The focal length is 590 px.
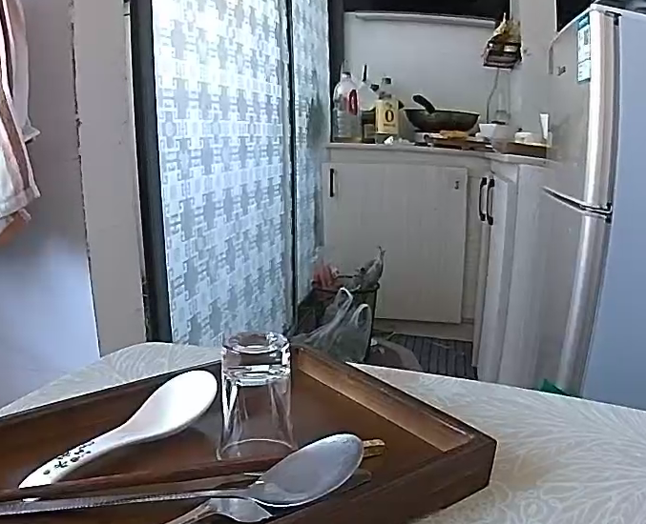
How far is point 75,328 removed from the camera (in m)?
0.748

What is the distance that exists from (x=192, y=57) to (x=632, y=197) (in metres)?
0.828

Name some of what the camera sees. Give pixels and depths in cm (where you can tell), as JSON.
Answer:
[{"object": "upturned clear glass", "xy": [256, 394]}, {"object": "white ceramic spoon", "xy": [124, 433], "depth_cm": 29.9}, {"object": "metal spoon", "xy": [192, 519], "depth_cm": 23.3}, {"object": "dark wooden tray", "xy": [440, 485], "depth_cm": 27.0}]

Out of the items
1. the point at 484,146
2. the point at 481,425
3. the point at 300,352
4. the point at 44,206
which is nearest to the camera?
the point at 481,425

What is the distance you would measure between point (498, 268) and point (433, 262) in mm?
806

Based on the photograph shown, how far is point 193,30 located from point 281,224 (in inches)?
30.21

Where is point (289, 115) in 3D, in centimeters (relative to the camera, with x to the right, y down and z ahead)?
(-9.4, -47.2, 183.5)

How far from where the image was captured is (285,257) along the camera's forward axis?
72.62 inches

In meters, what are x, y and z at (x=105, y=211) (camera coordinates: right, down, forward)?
(-0.290, -0.080, 0.761)

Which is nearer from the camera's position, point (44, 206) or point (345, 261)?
point (44, 206)

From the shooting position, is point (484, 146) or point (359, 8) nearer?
point (484, 146)

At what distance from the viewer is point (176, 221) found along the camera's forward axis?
1077 mm

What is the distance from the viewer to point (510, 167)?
1.341 metres

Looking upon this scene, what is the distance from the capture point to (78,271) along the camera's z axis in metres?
0.727

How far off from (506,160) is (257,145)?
628 mm

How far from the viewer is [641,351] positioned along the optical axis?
32.33 inches

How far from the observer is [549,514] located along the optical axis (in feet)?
0.889

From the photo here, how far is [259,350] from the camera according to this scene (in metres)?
0.280
